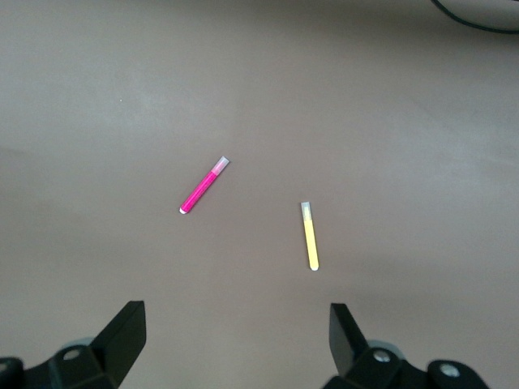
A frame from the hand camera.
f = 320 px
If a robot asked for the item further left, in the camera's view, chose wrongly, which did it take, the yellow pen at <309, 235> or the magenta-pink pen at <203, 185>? the yellow pen
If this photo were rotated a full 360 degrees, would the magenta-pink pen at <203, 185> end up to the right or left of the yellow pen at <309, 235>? left
